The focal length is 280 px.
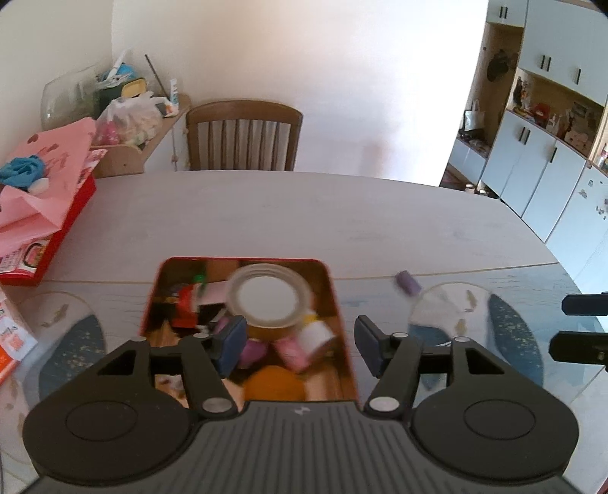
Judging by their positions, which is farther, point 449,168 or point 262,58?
point 449,168

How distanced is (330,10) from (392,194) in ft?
2.762

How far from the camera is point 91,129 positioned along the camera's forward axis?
0.383m

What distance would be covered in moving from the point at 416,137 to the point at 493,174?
157.1cm

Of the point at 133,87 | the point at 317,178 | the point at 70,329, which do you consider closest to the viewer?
the point at 70,329

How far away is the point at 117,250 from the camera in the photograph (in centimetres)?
36.5

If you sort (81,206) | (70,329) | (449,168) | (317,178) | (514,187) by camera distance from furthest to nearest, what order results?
(449,168) → (514,187) → (317,178) → (81,206) → (70,329)

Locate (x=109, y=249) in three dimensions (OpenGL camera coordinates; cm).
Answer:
(-29.3, 0.7, -36.4)

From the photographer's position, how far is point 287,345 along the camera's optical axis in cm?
24.3

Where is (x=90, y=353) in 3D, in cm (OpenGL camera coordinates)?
(-23.6, -11.2, -23.9)

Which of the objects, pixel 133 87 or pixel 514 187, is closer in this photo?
pixel 133 87

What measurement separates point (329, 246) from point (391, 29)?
41.73 inches

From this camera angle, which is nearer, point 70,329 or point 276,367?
point 276,367

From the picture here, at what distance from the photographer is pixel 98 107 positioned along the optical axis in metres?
0.589

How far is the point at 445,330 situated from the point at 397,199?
319 millimetres

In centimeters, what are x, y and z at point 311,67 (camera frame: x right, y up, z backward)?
(4.0, 74.0, -95.7)

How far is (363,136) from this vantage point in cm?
119.9

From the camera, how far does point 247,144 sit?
1.087 meters

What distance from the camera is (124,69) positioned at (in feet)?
2.327

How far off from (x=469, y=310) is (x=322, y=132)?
102.1 cm

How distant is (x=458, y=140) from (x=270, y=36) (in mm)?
2523

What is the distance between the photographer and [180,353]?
8.5cm

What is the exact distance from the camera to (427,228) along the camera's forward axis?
50.3 cm
